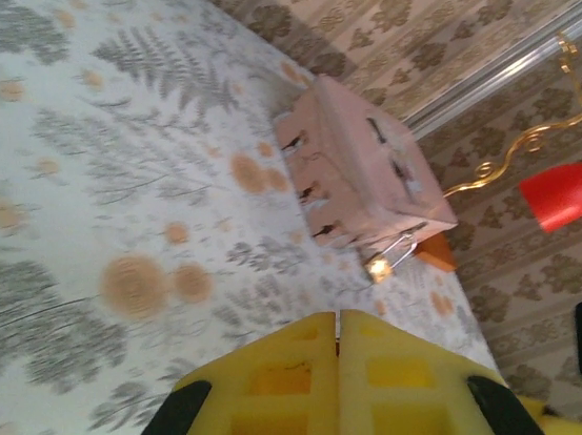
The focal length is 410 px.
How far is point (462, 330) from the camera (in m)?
0.62
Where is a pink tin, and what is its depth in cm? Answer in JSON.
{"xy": [365, 183], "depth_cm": 40.1}
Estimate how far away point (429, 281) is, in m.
0.62
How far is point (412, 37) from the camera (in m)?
0.70
